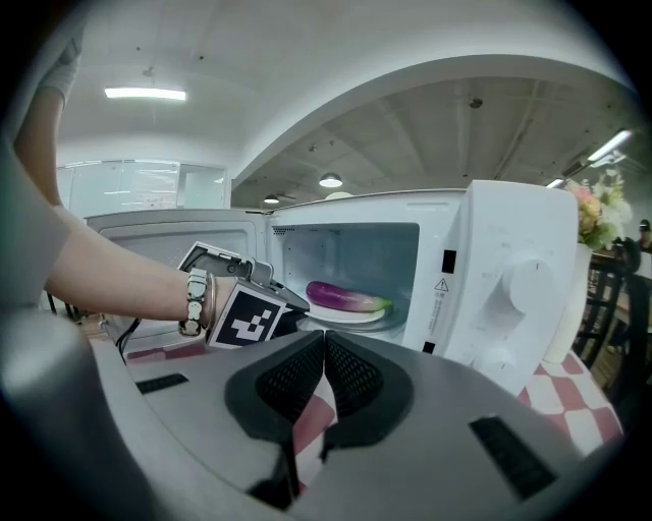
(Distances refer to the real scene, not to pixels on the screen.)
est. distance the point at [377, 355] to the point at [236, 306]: 9.7 cm
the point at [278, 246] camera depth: 33.5 cm
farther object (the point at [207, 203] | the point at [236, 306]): The point at [207, 203]
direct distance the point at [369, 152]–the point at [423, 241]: 422.0 cm
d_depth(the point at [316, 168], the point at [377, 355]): 379.8 cm
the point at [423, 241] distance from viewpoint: 14.2 cm
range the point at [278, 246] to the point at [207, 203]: 337.8 cm
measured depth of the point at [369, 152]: 331.6 cm
